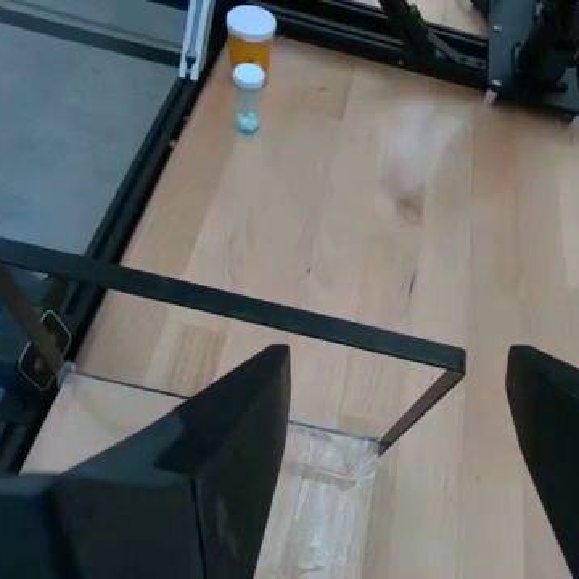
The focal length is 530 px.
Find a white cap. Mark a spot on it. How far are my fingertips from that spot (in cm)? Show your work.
Where the fingertips would meet: at (399, 375), depth ≈ 10.9 cm
White cap: at (254, 24), depth ≈ 48.6 cm
Ahead = object depth - fingertip depth = 48.6 - 10.9 = 37.7 cm
Right of the fingertips ≈ -9.8 cm
Down from the fingertips ≈ -26.2 cm
Distance = sqrt(ahead^2 + right^2 + down^2) = sqrt(37.7^2 + (-9.8)^2 + (-26.2)^2) = 46.9 cm
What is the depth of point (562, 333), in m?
0.454
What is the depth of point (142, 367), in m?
0.374
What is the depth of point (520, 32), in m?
0.633
